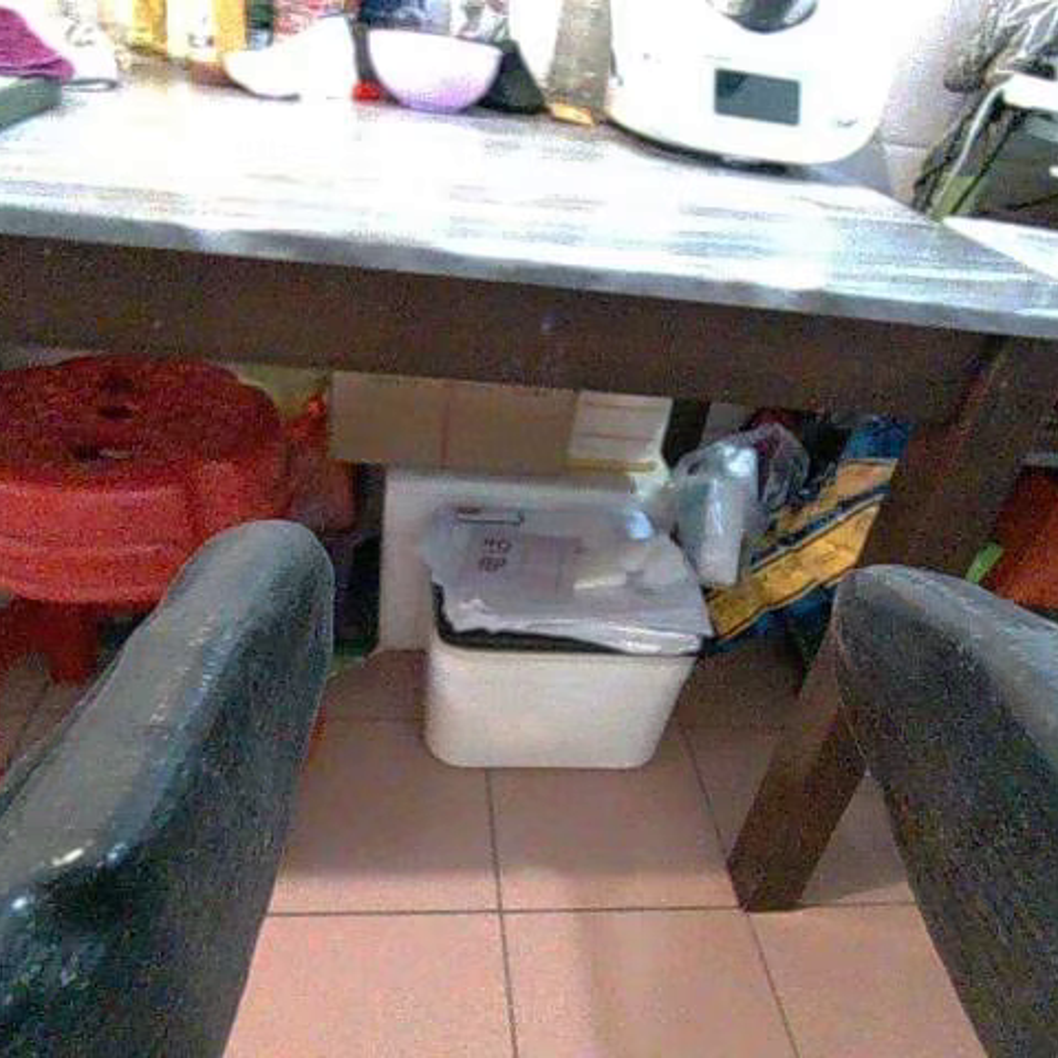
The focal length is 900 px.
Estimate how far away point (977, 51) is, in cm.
104.6
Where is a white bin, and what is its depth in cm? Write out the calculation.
Position in the image: (503, 706)
Opposite edges: (427, 691), (667, 724)
Span in the image = sqrt((667 - 427)**2 + (724 - 691)**2) = 242 px
Real span ~ 29.7 cm
Distance = focal length * real span / span in the image = 900 * 29.7 / 242 = 110.5 cm
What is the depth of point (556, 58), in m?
1.032
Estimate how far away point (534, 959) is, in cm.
93.7
